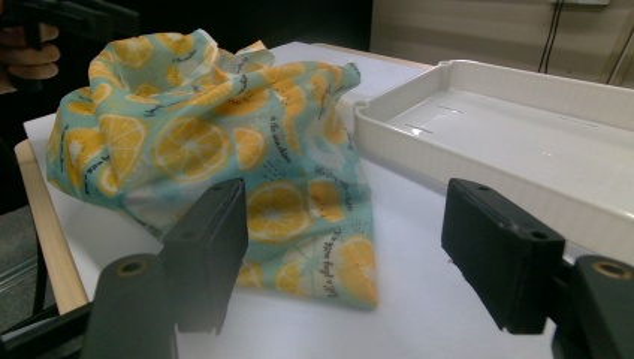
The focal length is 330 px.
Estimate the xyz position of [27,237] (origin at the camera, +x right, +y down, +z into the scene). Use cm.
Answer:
(-111.2, 22.4, 124.3)

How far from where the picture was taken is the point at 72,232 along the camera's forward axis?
27.9cm

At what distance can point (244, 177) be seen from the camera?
20.7 centimetres

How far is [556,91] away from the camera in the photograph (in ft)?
1.16

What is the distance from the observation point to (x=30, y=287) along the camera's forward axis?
1057mm

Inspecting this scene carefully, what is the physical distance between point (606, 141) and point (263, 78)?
12.78 inches

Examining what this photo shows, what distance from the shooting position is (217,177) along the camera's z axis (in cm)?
19.7

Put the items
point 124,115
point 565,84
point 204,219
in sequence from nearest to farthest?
point 204,219, point 124,115, point 565,84

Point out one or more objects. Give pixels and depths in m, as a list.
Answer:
- cloth (195, 141): 0.202 m

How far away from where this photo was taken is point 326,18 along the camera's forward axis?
1393mm

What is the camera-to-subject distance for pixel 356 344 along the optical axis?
18.1 cm

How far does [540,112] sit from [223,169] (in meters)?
0.35

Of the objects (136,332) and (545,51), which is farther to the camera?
(545,51)

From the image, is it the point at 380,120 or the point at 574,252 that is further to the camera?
the point at 380,120

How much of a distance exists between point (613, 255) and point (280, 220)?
0.691ft

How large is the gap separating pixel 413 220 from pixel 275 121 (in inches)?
5.05

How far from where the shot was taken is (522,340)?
0.568ft

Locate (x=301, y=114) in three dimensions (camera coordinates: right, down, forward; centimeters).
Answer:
(-1.1, -4.6, 23.2)
